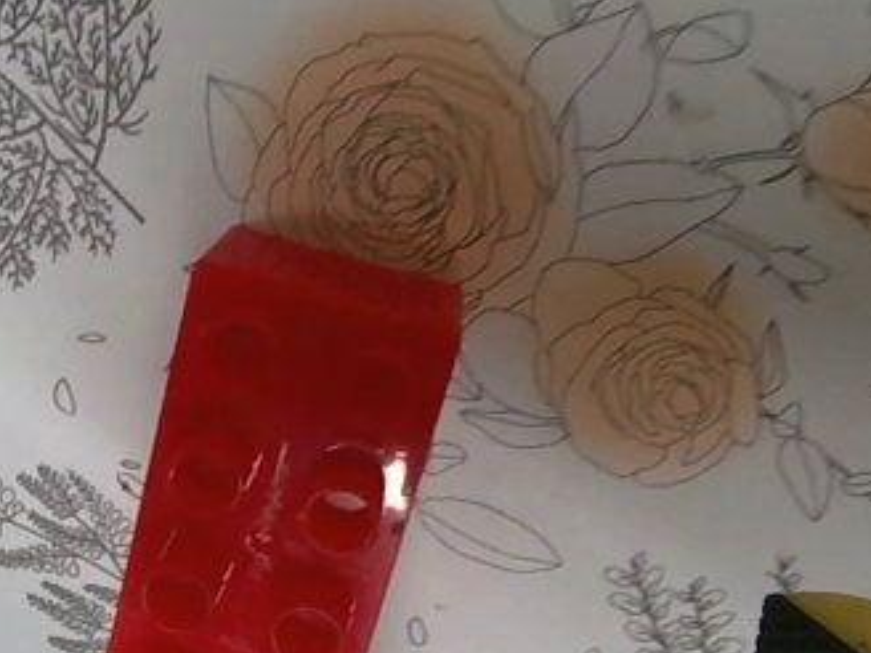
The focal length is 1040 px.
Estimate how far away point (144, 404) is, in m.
0.143
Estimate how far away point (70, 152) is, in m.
0.135
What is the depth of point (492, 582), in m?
0.143
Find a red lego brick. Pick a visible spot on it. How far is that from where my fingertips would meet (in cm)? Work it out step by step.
Where the fingertips would meet: pixel (358, 646), depth ≈ 9.3 cm
Red lego brick: pixel (317, 357), depth ≈ 11.6 cm
Forward = object depth - fingertip depth = 11.6 - 9.3 = 2.3 cm
Right of the fingertips ≈ -0.4 cm
Down from the fingertips ≈ -2.4 cm
Straight-line distance = √(forward² + right² + down²) = √(2.3² + (-0.4)² + (-2.4)²) = 3.3 cm
